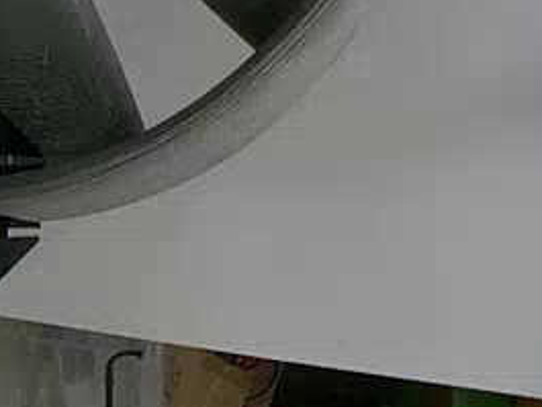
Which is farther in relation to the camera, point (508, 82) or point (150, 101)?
point (150, 101)

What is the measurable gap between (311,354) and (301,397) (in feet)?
2.935

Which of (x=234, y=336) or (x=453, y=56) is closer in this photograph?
(x=453, y=56)

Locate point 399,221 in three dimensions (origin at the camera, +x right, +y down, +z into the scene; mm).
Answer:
(109, 16, 397)

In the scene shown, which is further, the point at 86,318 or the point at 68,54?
the point at 86,318

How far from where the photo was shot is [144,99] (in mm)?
436

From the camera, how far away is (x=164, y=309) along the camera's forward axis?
43.3 centimetres

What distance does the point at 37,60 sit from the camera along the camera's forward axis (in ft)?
0.470

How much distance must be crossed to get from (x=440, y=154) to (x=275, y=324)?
0.208 metres

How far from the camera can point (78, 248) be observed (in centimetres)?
44.9

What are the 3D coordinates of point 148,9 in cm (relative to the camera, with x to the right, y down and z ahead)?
(-12.5, -19.8, 43.4)

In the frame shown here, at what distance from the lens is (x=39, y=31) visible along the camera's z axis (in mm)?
142

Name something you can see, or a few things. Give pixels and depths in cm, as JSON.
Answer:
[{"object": "panel", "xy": [414, 223], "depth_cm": 39.5}, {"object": "gray spoked wheel", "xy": [191, 146], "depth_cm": 11.9}]

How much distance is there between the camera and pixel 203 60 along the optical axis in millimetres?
424

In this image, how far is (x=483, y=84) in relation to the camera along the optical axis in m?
0.385

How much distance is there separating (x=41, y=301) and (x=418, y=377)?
1.255 feet

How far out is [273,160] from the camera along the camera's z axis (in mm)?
414
